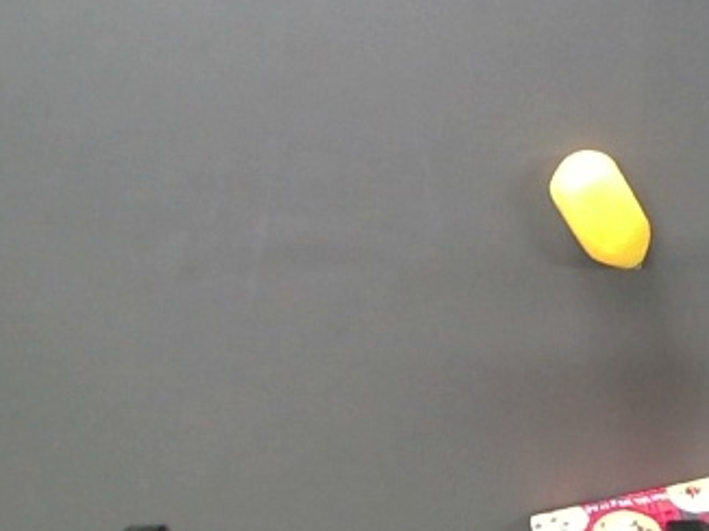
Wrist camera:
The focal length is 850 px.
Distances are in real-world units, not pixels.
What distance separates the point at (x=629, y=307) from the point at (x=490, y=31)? roughly 21.3 cm
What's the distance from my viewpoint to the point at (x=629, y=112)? roughly 54.3 cm
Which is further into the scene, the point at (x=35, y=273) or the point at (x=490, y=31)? the point at (x=35, y=273)
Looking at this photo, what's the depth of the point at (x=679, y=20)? roughly 52.5 cm
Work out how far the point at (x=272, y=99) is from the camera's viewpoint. roughly 57.6 cm
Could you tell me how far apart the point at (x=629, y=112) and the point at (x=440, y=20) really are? roughly 13.9 cm
